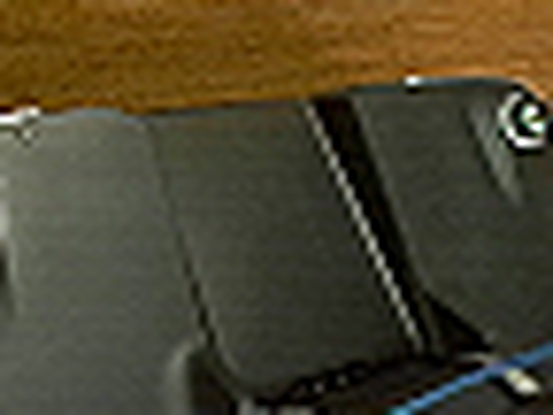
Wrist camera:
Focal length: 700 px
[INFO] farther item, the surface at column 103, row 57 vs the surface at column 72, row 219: the surface at column 103, row 57
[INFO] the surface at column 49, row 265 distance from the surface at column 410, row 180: 31 cm
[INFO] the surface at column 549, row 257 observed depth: 65 cm
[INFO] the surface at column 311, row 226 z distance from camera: 59 cm
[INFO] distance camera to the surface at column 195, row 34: 73 cm
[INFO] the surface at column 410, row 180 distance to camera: 61 cm
